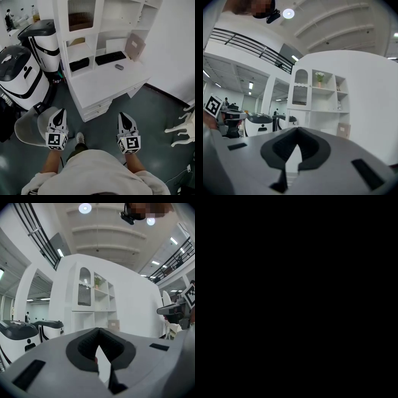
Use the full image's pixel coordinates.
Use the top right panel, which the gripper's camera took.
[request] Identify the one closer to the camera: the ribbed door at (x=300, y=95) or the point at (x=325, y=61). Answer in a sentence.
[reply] It looks like the ribbed door at (x=300, y=95) is nearer.
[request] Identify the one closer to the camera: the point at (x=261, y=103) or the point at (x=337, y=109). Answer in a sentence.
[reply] It looks like the point at (x=337, y=109) is nearer.
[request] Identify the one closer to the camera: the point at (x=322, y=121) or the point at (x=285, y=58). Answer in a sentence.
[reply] It looks like the point at (x=322, y=121) is nearer.
